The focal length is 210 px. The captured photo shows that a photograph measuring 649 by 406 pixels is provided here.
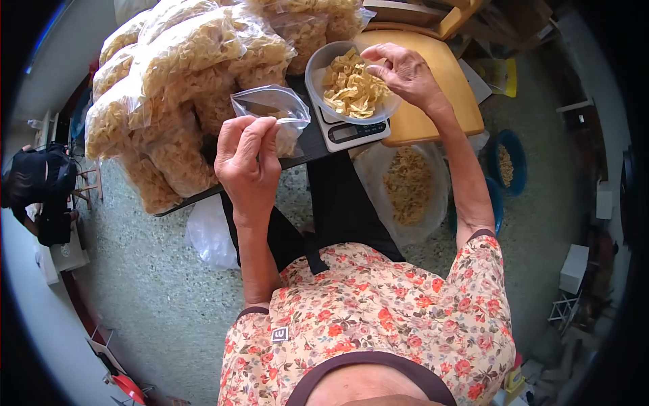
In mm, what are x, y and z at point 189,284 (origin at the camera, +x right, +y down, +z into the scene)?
(-718, 467, 896)

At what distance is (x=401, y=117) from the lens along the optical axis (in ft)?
1.615

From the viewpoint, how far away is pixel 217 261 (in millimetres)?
781

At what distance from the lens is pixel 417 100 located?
0.233m

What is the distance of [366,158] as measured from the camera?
70.3 cm

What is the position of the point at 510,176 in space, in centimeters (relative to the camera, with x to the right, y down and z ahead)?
(140.5, -16.4, 105.9)

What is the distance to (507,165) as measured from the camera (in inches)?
41.63

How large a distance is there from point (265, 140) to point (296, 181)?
0.685m

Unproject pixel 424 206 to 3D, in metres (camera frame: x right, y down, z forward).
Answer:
(0.502, 0.038, 0.930)

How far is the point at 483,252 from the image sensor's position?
22.0 centimetres

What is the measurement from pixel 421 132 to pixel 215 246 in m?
0.848

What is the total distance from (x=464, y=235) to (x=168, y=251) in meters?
1.256

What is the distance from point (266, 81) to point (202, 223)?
0.687 meters

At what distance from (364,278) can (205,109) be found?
1.254 feet

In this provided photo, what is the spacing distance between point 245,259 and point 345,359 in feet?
0.691

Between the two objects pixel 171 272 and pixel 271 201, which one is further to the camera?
pixel 171 272

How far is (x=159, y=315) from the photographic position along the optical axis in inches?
35.47

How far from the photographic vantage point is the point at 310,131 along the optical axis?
0.398 meters

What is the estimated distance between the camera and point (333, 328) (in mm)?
190
